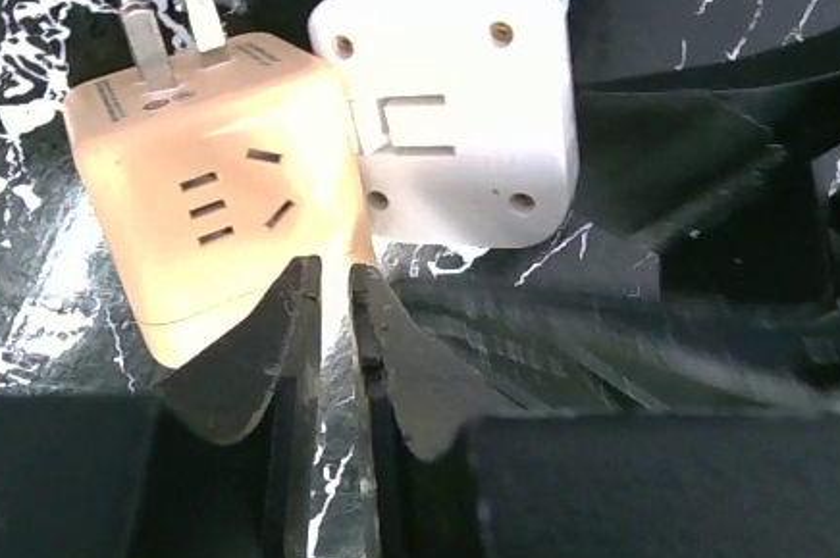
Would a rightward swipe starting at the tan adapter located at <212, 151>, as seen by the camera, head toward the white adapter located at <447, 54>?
yes
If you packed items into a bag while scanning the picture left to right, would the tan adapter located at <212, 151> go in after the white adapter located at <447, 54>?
no
